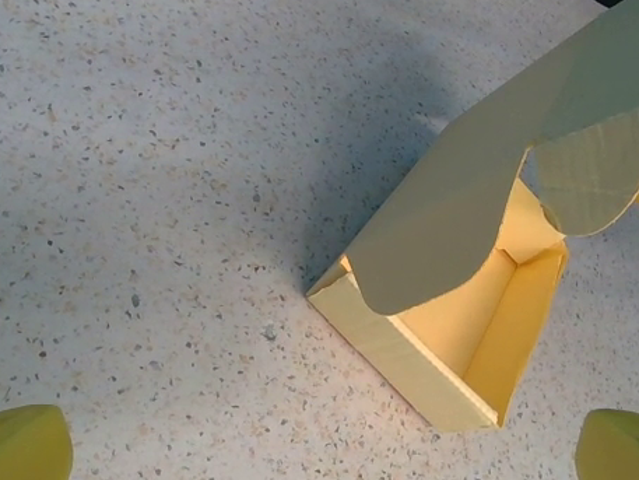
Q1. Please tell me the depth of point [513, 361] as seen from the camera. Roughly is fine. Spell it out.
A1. Twenty-nine centimetres.

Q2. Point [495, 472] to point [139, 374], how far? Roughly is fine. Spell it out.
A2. Twenty centimetres.

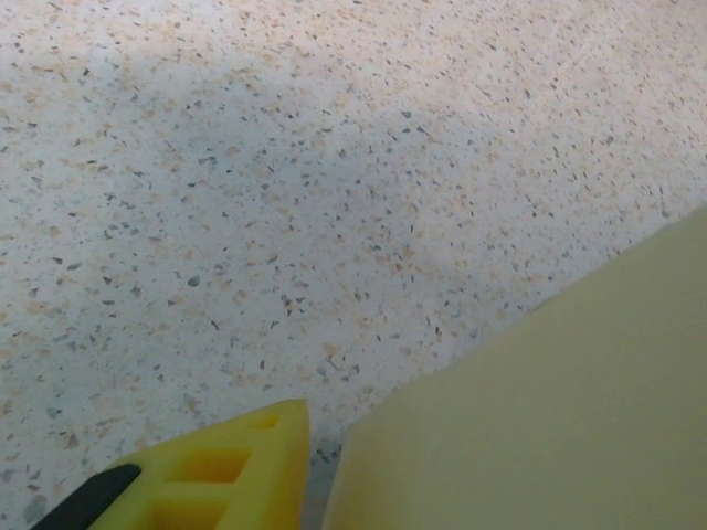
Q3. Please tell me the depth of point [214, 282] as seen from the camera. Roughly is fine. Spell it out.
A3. Thirteen centimetres.

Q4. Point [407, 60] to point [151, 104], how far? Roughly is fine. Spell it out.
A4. Eleven centimetres.

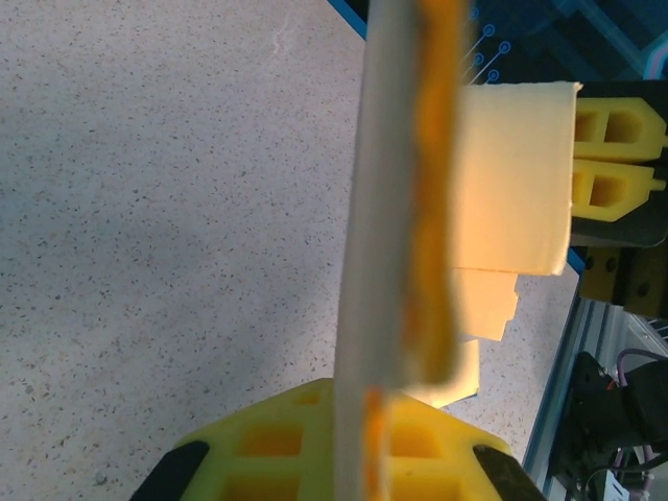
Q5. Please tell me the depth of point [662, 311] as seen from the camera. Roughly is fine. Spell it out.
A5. Fifteen centimetres.

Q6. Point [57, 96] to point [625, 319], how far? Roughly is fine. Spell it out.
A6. Eighty-four centimetres.

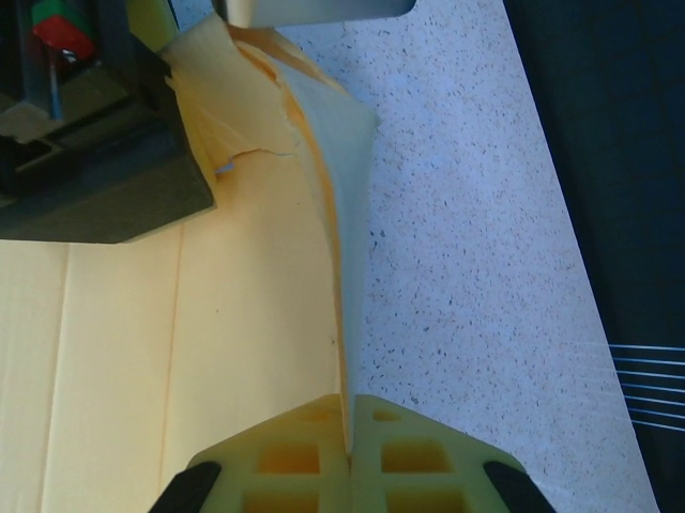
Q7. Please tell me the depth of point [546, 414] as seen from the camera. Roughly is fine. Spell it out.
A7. Thirty-seven centimetres.

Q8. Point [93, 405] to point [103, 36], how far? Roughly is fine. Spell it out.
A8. Thirteen centimetres.

